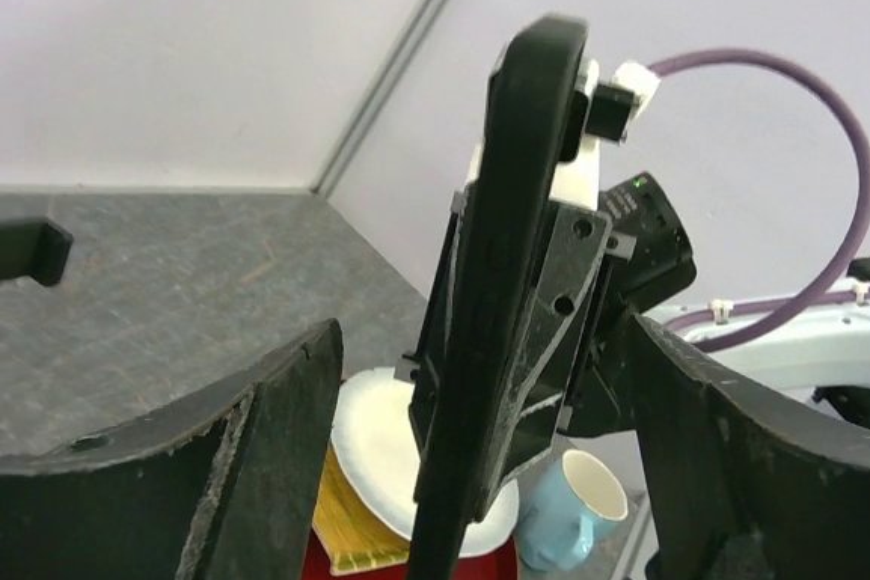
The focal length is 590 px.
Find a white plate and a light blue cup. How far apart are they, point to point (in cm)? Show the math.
White plate: at (373, 442), depth ≈ 55.0 cm
Light blue cup: at (575, 506), depth ≈ 56.0 cm
Gap across the image ≈ 20.1 cm
Depth gap = 56.0 - 55.0 = 1.0 cm
Total distance = √(gap across the image² + depth gap²) = √(20.1² + 1.0²) = 20.1 cm
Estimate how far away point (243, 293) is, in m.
0.68
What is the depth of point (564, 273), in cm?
22.5
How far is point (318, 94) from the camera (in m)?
0.89
